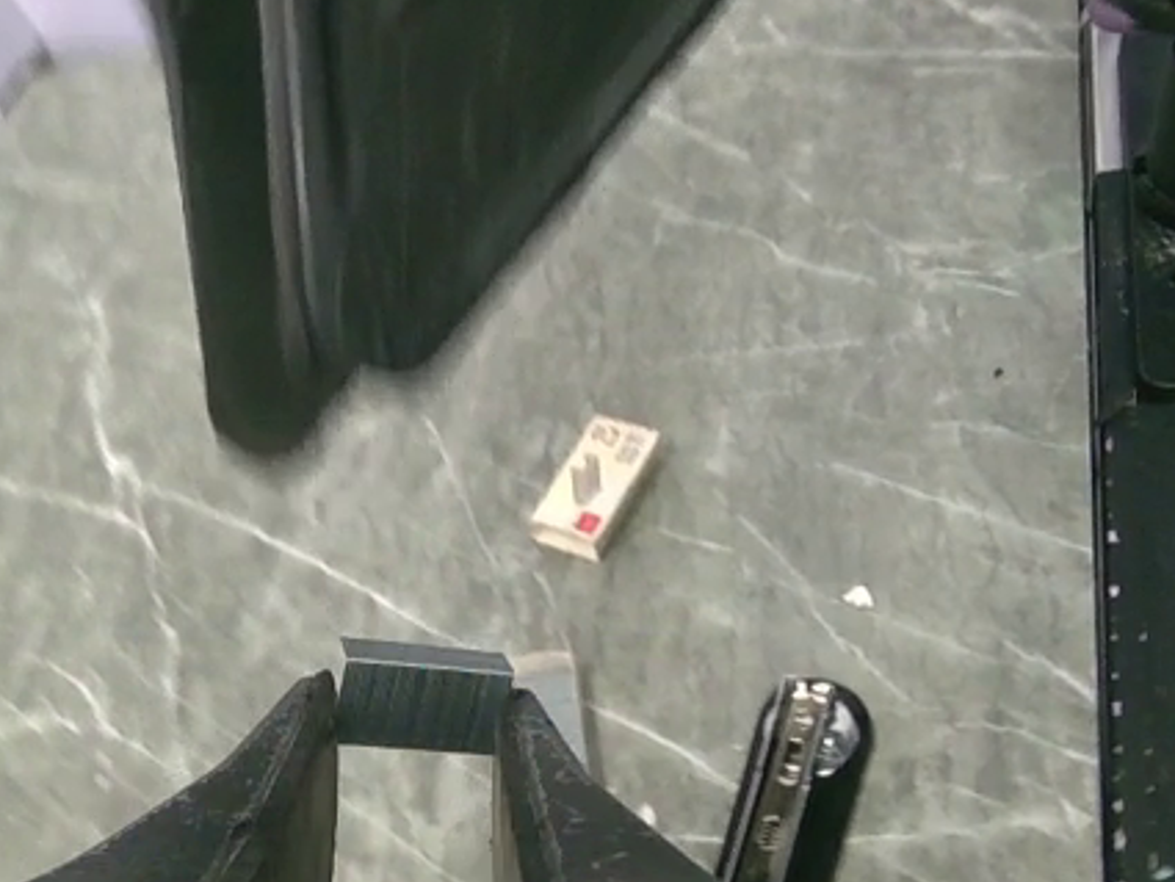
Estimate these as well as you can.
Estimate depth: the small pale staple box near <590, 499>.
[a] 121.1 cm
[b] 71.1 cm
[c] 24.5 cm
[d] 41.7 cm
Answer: d
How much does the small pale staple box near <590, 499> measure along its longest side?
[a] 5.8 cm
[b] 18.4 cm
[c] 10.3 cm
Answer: a
